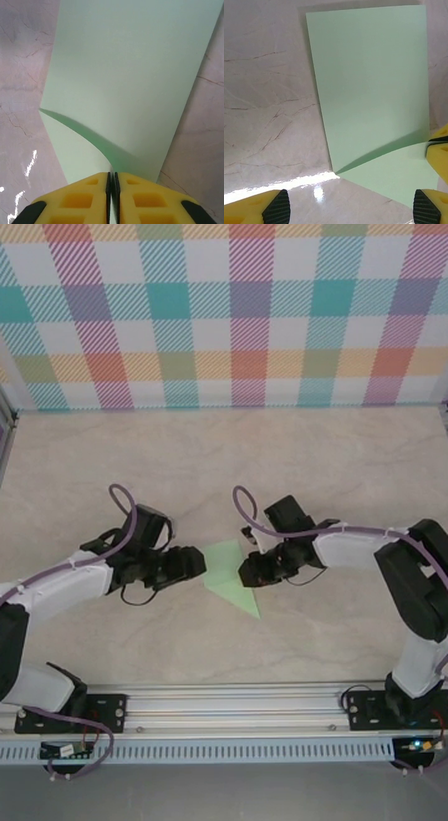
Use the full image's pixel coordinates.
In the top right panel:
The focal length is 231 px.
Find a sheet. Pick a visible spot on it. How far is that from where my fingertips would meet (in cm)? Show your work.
Where the fingertips would meet: at (351, 201), depth ≈ 9.3 cm
Sheet: at (366, 72), depth ≈ 15.2 cm
Ahead = object depth - fingertip depth = 15.2 - 9.3 = 5.9 cm
Right of the fingertips ≈ 1.1 cm
Down from the fingertips ≈ -6.3 cm
Distance = √(ahead² + right² + down²) = √(5.9² + 1.1² + (-6.3)²) = 8.7 cm
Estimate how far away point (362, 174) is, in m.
0.165
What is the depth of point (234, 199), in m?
0.118
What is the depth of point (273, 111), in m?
0.122
